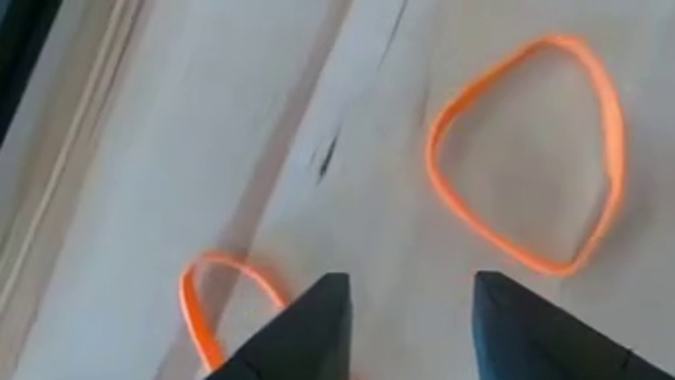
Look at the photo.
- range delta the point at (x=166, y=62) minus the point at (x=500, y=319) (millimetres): 122
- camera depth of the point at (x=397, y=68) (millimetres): 193
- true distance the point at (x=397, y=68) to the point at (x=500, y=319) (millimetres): 119
